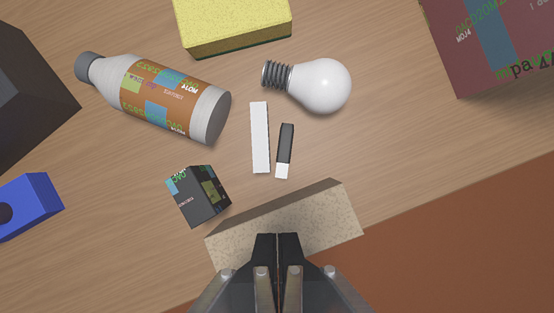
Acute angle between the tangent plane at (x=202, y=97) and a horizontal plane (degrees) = 23
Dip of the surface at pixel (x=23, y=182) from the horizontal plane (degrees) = 0
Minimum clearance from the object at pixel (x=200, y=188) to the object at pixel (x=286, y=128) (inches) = 2.0
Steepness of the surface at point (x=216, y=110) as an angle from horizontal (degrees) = 89
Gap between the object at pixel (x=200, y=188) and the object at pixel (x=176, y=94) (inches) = 0.7
